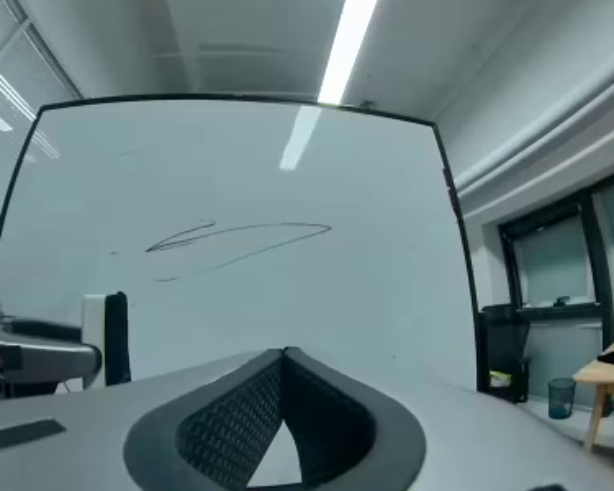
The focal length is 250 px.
1. Is the surface at (202, 207) nearer to the point the photo was taken from than the surface at (406, 187)?
yes
2. Is the surface at (266, 238) nearer to the point the photo was taken from than the surface at (475, 215)?
yes
3. Is the surface at (99, 225) nearer to the point the photo was taken from than the surface at (344, 76)?
yes
4. distance camera the surface at (305, 84)
In centimeters, please.
214.4cm
